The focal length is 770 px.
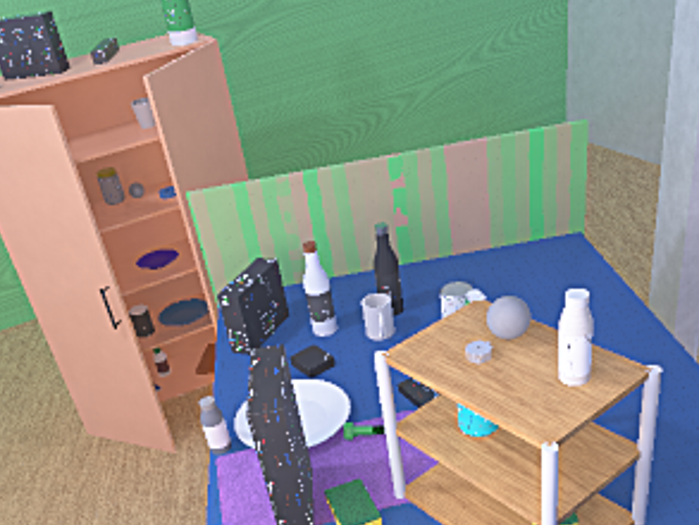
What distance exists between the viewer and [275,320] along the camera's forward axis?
1.91m

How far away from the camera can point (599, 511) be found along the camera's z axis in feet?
4.01

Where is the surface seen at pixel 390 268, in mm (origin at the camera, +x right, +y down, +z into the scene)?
(94, 19, 1838)

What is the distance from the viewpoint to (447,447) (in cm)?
120.1

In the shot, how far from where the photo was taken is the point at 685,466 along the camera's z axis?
1304mm

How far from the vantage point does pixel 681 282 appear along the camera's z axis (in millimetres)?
2583

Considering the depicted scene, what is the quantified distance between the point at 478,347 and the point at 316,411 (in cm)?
53.7

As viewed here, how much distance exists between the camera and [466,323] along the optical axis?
1250 mm

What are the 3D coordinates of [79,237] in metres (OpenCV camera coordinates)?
(-0.815, -0.069, 2.351)

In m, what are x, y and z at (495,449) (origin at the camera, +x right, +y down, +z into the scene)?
(0.228, 0.295, 1.180)

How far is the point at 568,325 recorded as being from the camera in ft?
3.37

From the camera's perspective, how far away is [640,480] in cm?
115.5

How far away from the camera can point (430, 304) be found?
192.3cm
